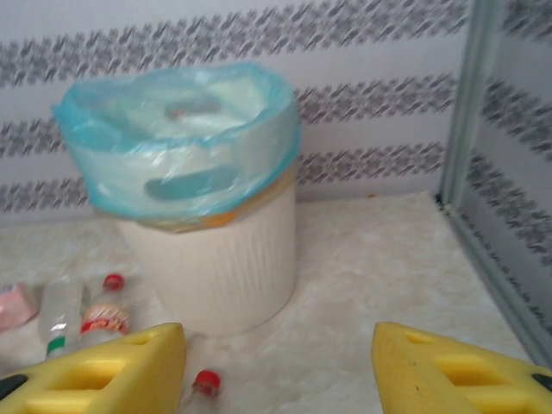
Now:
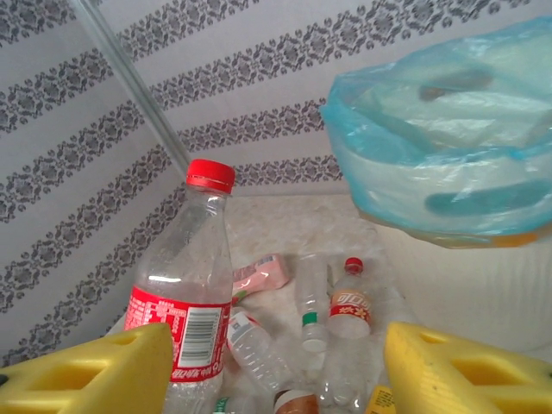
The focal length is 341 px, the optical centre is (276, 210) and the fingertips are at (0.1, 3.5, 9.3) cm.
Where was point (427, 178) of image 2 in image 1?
[138, 163]
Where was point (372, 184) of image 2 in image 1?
[98, 176]
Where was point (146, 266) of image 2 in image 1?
out of view
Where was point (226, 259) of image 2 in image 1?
out of view
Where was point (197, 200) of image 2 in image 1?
out of view
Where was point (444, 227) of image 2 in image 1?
[164, 211]
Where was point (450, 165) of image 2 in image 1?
[155, 150]
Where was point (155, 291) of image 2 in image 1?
out of view
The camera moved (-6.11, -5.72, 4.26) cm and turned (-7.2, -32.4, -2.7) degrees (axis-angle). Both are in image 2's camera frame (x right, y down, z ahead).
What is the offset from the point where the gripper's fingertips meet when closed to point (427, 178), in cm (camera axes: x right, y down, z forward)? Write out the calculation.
Same point in image 1: (138, 163)
Lens distortion: small
Corrected for the turn = (138, 163) rotated by (7.2, 32.4, 2.7) degrees = (341, 119)
Disparity in x = 341 - 427 = -86 px
Pixels from centre = 341 - 276 = 65 px
Depth = (focal length * move right - pixels from centre * move ahead) / disparity = (341 * (-6.11) - 65 * 4.26) / (-86) = (-2083.51 - 276.9) / (-86) = -2360.41 / (-86) = 27.4 cm
Right of the camera ≈ 12.3 cm
Down from the camera ≈ -2.6 cm
Offset = (right, down, depth) - fingertips = (12.3, -2.6, 27.4) - (0.1, 3.5, 9.3) = (12.2, -6.1, 18.1) cm
Between the fingers? no
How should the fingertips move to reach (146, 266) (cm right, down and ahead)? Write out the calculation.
Same point in image 1: out of view, so can't triangulate
Estimated depth ≈ 19.4 cm
Right of the camera = (x - centre x) * depth / focal length = (146 - 276) * 19.4 / 341 = -7.4 cm
Down from the camera = (y - centre y) * depth / focal length = (266 - 210) * 19.4 / 341 = 3.2 cm
Offset = (right, down, depth) - fingertips = (-7.4, 3.2, 19.4) - (0.1, 3.5, 9.3) = (-7.5, -0.3, 10.1) cm
Between the fingers? no
